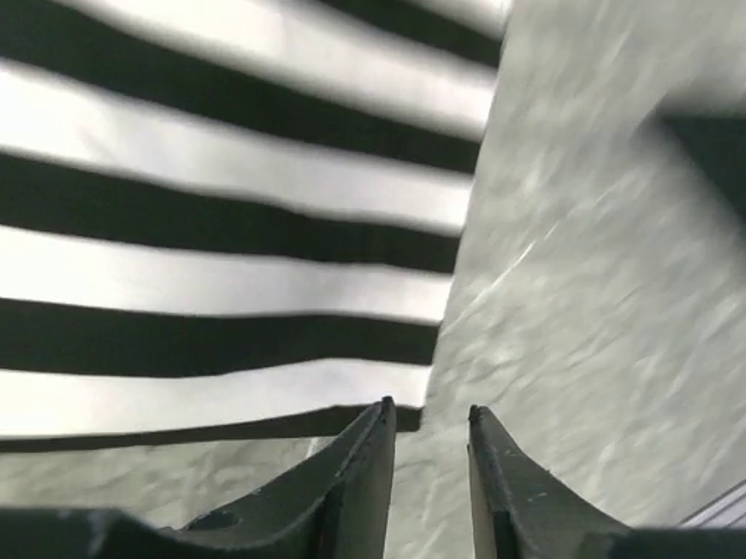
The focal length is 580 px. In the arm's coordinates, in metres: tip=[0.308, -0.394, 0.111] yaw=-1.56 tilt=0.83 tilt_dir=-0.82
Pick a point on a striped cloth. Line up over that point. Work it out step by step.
Striped cloth: pixel (227, 173)
Going straight down, the gripper lands at: (285, 326)
Error right in the picture ≈ -0.013 m
Error up in the picture ≈ 0.055 m
Picture right, in the arm's axes = (cos(yaw), sin(yaw)) = (cos(-1.56), sin(-1.56)) = (0.011, -1.000)
Picture up, in the arm's axes = (-sin(yaw), cos(yaw)) = (1.000, 0.011)
Move = error right * picture right + error up * picture up = -0.013 * (0.011, -1.000) + 0.055 * (1.000, 0.011) = (0.055, 0.014) m
Target = tip + move = (0.308, -0.394) + (0.055, 0.014) = (0.363, -0.380) m
Distance to move = sqrt(0.055^2 + 0.014^2) = 0.057 m
Lined up already (within 0.02 m)? 0.057 >= 0.02, so no
